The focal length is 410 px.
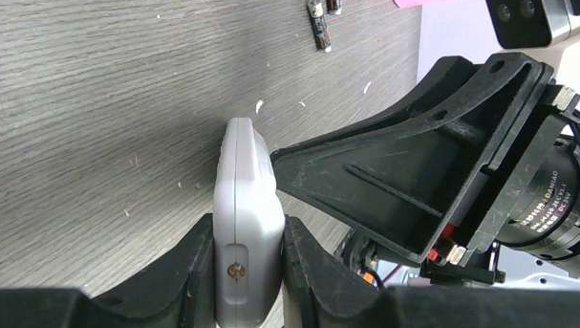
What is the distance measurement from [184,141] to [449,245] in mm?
134

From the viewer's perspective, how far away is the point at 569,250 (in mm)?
220

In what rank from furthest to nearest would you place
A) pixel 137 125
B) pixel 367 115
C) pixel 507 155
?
pixel 367 115, pixel 507 155, pixel 137 125

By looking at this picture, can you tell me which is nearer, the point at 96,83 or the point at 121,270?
the point at 96,83

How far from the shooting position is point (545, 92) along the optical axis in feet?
0.599

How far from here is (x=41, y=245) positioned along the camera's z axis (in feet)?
0.452

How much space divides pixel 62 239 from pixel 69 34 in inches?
2.90

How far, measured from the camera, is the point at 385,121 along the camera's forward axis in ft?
0.716

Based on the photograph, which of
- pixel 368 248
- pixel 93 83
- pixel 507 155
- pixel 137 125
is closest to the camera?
pixel 93 83

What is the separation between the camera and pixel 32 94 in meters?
0.129

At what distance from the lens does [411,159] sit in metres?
0.196

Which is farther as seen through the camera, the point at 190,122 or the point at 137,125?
the point at 190,122

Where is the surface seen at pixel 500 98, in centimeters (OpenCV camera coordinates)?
(9.1, -2.8, 18.7)

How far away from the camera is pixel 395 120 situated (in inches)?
8.58

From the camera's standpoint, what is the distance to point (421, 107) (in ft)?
0.716

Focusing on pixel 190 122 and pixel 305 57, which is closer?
pixel 190 122

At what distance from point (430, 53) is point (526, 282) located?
403mm

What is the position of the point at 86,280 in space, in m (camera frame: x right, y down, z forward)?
(-0.081, 0.047, 0.157)

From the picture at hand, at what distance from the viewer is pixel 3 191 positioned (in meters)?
0.124

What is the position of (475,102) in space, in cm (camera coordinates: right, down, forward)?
(7.7, -2.6, 18.1)

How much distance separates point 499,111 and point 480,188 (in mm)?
36

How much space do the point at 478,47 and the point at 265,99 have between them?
537 millimetres

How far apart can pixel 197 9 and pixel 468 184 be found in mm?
149
